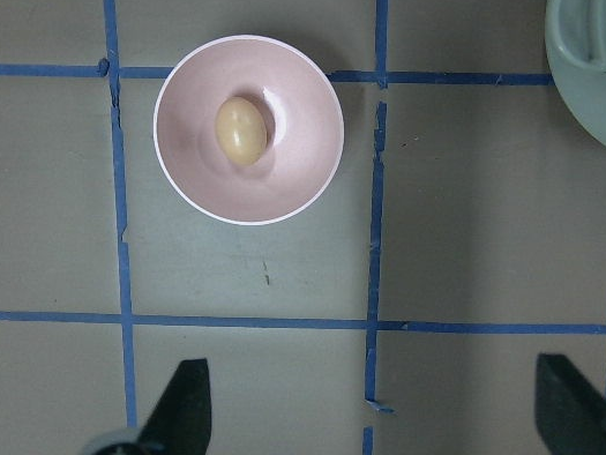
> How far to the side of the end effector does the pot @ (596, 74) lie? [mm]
right 173
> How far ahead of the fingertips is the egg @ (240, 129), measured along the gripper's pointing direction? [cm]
29.0
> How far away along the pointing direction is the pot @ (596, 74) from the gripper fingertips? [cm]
22.0
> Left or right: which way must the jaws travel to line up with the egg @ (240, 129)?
left
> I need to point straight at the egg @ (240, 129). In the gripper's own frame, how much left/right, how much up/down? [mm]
left 85 and up 68
